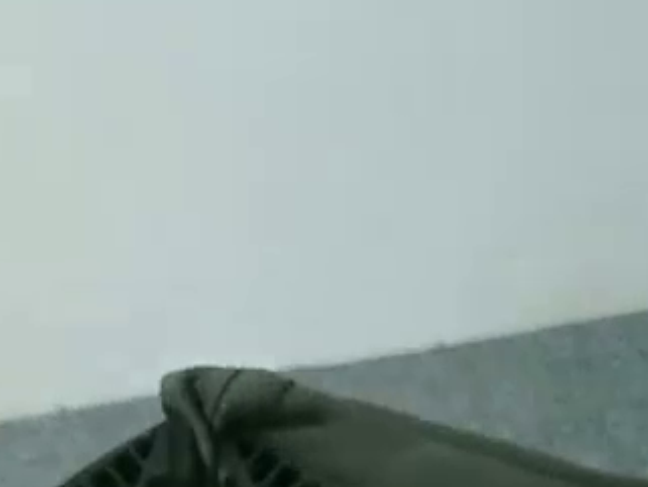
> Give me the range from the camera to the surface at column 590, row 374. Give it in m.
about 0.606m
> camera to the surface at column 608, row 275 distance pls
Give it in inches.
about 25.0in
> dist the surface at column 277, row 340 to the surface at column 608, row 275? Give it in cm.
about 23.1cm
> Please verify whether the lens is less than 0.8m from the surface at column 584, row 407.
yes
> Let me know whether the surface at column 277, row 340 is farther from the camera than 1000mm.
no
